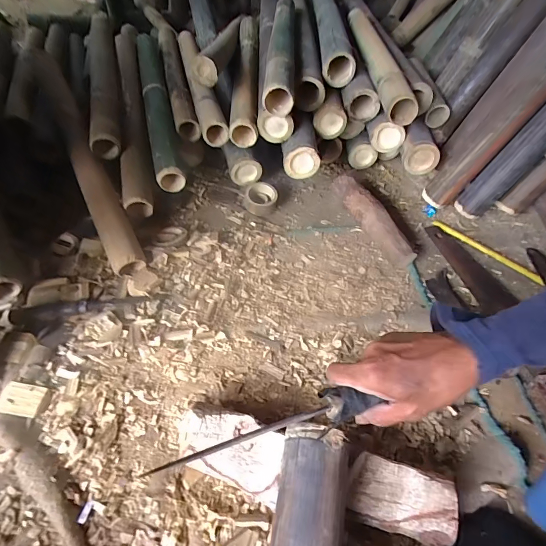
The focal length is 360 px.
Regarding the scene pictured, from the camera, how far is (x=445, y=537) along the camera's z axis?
1.293 ft

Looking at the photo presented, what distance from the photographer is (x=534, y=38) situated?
71.8cm

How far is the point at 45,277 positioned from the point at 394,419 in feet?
1.998

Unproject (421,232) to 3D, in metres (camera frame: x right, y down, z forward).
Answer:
(0.333, -0.092, 0.793)

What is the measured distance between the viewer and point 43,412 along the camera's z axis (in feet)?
1.623

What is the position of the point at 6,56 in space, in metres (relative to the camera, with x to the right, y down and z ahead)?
(-0.797, -0.648, 1.070)

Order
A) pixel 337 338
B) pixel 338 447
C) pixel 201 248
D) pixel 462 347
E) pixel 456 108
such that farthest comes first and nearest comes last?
pixel 456 108, pixel 201 248, pixel 337 338, pixel 338 447, pixel 462 347

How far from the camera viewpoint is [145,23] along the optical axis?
1.323 meters

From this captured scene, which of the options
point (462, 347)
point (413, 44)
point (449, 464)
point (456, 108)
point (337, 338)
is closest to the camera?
point (462, 347)

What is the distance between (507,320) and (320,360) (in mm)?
291

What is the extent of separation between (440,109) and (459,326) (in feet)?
2.198

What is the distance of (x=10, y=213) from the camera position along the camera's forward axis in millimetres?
736

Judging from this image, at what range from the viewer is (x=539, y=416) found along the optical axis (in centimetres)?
54.1

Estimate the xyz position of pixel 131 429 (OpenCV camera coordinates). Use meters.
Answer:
(-0.192, 0.212, 0.491)

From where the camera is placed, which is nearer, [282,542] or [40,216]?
[282,542]

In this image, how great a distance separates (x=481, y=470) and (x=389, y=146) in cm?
65.0

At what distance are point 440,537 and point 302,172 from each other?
2.053ft

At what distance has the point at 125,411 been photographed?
1.651 ft

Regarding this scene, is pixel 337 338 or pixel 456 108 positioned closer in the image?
pixel 337 338

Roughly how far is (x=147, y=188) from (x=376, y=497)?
2.179 ft

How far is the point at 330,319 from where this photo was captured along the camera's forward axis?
62.7 centimetres

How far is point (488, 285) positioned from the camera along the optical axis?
2.286 feet
